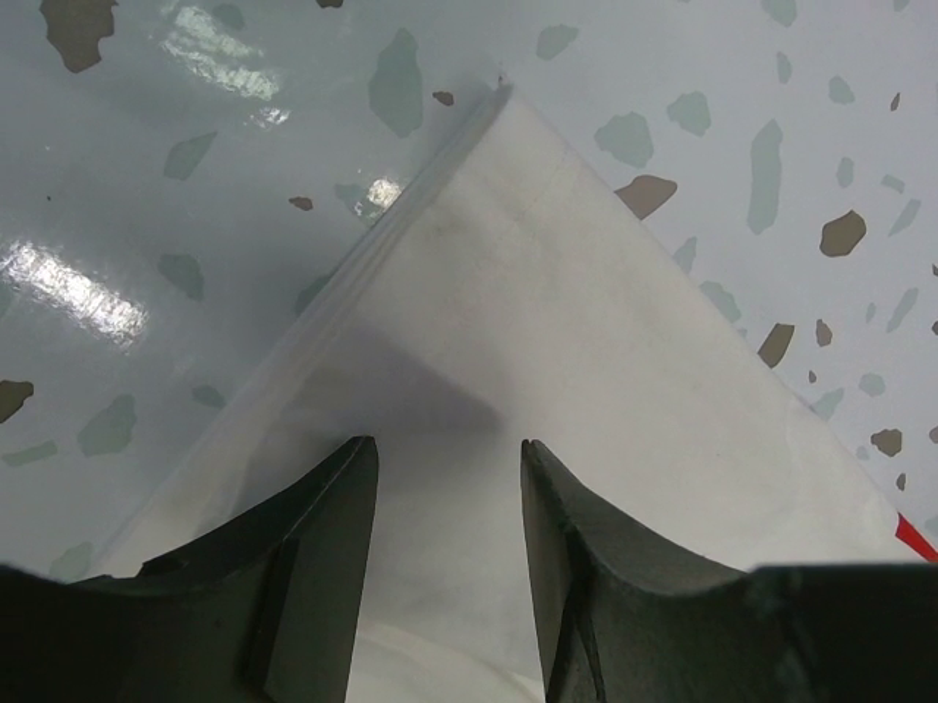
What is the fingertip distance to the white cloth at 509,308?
About 42 mm.
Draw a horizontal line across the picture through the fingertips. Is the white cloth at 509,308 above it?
Yes.
